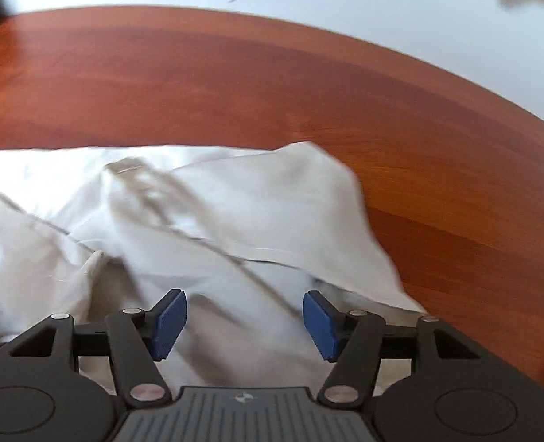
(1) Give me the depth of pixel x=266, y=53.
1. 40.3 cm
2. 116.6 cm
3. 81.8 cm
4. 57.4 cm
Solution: 1
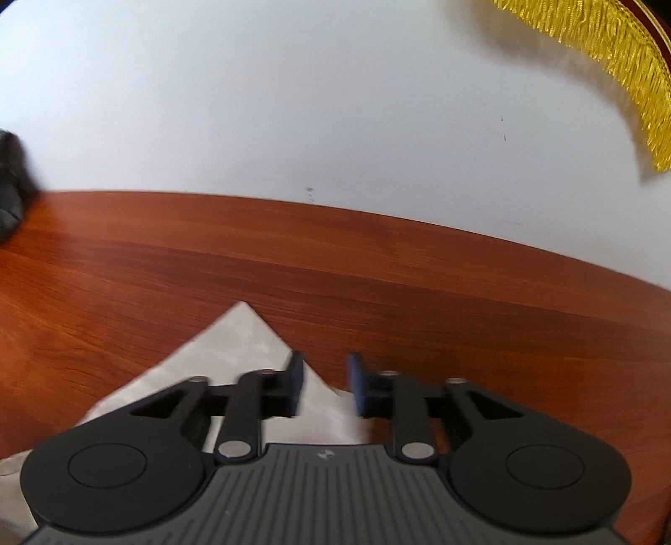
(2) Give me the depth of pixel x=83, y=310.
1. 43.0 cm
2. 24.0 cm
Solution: 2
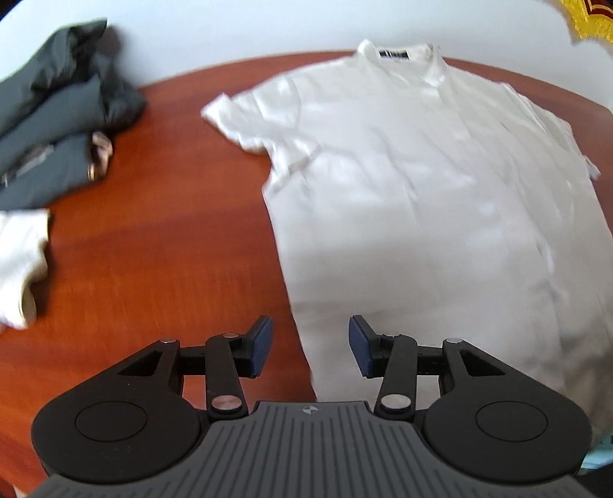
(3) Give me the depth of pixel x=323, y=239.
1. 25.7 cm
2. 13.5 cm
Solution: 1
